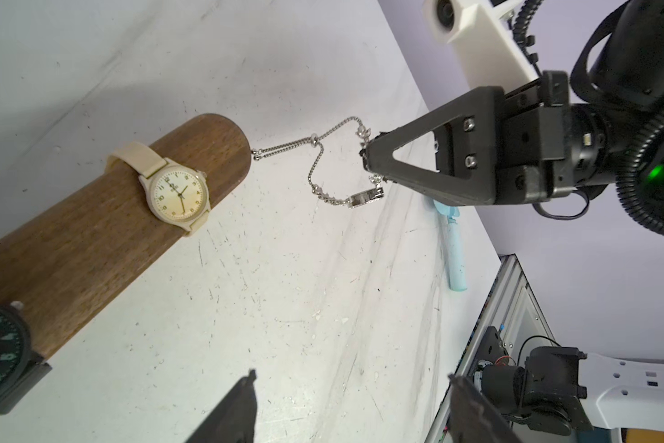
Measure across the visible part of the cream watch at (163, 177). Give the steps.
Actual span ~ 2.7 cm
Opposite edges: (147, 205), (174, 161)
Apparent span = sqrt((174 - 147)**2 + (205 - 161)**2) = 52 px
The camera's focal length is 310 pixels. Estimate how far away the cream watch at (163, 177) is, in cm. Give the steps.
Depth = focal length * actual span / apparent span = 310 * 2.7 / 52 = 16.1 cm
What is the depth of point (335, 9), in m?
0.473
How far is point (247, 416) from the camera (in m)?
0.085
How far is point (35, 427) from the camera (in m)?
0.179
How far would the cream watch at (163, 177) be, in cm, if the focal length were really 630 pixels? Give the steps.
Depth = focal length * actual span / apparent span = 630 * 2.7 / 52 = 32.7 cm
